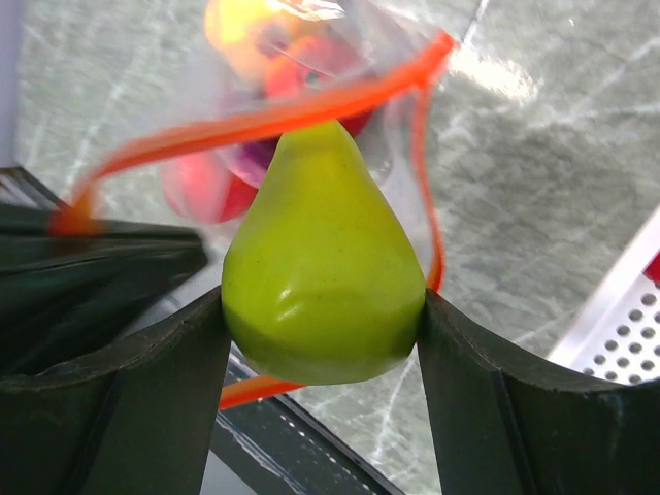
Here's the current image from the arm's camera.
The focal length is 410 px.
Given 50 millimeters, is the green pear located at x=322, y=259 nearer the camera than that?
nope
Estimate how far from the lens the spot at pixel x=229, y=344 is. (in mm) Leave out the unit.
137
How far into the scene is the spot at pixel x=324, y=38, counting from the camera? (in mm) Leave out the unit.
272
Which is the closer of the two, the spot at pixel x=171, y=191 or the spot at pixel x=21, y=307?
spot at pixel x=21, y=307
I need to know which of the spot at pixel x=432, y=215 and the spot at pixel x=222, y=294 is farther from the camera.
spot at pixel x=432, y=215
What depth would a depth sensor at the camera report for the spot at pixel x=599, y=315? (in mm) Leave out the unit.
173
